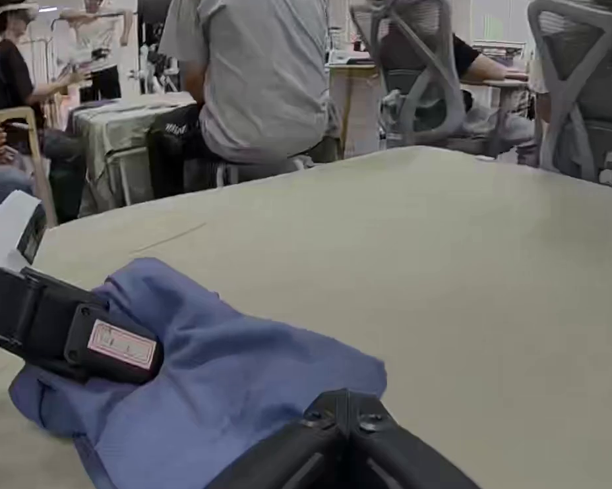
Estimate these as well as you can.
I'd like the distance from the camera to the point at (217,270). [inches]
About 16.4in
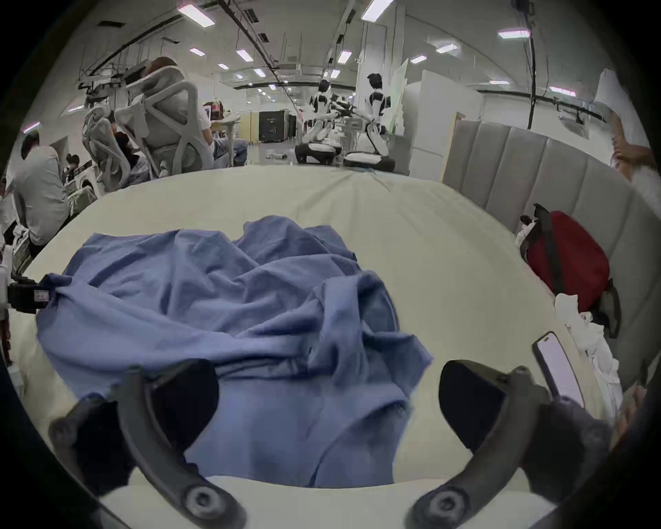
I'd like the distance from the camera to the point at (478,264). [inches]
About 11.5in
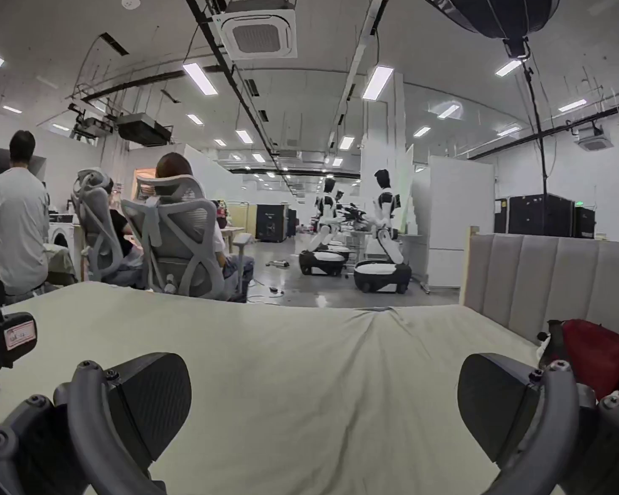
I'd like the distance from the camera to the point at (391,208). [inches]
About 106.9in
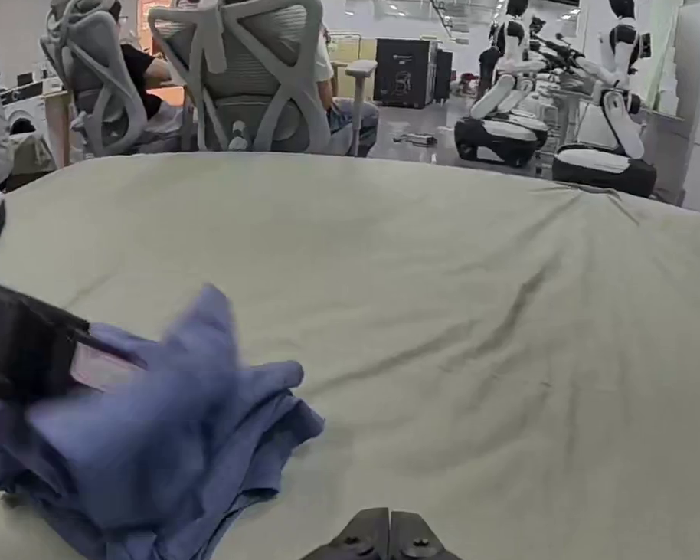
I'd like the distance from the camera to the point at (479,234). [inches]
About 24.1in
